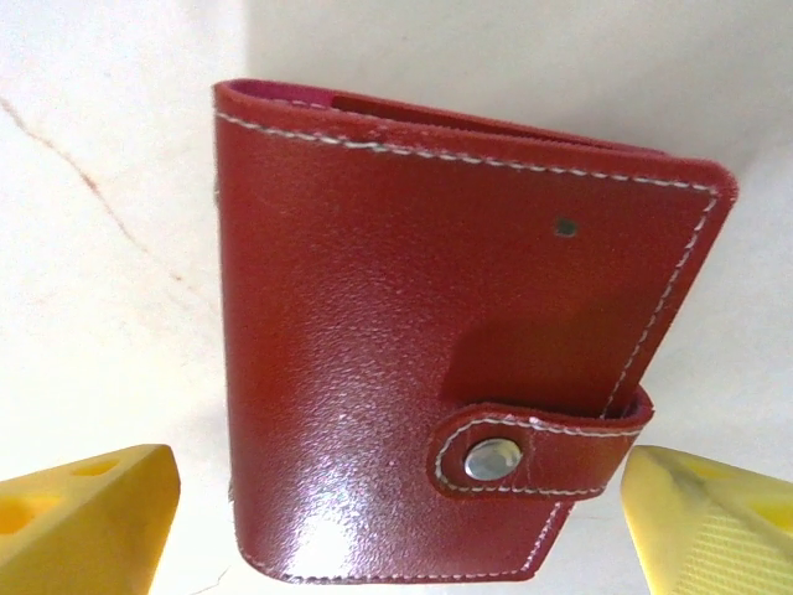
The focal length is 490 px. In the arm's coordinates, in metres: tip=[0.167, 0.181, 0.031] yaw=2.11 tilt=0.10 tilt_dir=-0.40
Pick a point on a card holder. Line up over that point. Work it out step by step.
Card holder: at (409, 336)
Spot straight below the gripper: (401, 471)
Gap right in the image ≈ 0.002 m
Gap up in the image ≈ 0.040 m
Image right, in the arm's axes = (cos(yaw), sin(yaw)) = (cos(2.11), sin(2.11)) = (-0.513, 0.858)
Image up, in the arm's axes = (-sin(yaw), cos(yaw)) = (-0.858, -0.513)
Move = gap right · image right + gap up · image up = 0.002 · (-0.513, 0.858) + 0.040 · (-0.858, -0.513) = (-0.035, -0.019) m
Target = tip + move = (0.167, 0.181) + (-0.035, -0.019) = (0.132, 0.162) m
Length of the move = √((-0.035)² + (-0.019)²) = 0.040 m
Lined up before moving (within 0.02 m)? 0.040 ≥ 0.02, so no
